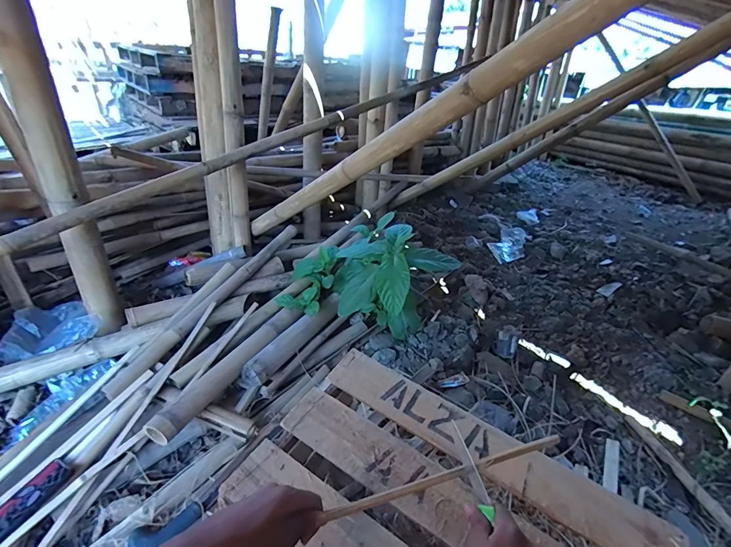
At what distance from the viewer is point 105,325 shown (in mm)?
1205

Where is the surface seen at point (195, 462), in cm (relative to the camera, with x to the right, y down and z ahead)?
(-42.1, 46.8, 90.1)

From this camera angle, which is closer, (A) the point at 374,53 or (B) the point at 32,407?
(B) the point at 32,407

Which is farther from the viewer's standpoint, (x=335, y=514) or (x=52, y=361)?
(x=52, y=361)

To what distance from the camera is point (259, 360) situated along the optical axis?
1024 millimetres

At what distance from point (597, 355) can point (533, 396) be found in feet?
1.263

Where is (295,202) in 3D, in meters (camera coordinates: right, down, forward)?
(-0.230, -0.235, 1.200)

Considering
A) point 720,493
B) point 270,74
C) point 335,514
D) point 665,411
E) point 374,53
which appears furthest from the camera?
point 270,74

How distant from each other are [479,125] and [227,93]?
197.6 centimetres

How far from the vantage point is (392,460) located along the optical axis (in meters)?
0.574

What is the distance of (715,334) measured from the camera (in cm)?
144.8

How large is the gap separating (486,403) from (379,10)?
173.4 cm

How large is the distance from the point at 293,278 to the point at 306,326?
258mm

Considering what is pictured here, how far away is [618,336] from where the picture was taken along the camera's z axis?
1.463m

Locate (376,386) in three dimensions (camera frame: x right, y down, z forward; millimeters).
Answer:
(22, 215, 693)

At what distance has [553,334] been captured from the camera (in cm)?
147.2

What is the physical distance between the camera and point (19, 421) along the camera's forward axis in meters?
0.991

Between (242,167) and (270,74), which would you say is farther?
(270,74)

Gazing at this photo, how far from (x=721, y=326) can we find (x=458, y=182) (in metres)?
1.745

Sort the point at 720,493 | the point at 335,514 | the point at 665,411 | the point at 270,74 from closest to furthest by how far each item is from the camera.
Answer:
the point at 335,514
the point at 720,493
the point at 665,411
the point at 270,74

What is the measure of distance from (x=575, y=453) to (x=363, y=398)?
0.774m

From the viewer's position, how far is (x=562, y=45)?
1.905 feet

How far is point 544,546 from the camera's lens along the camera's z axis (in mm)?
496
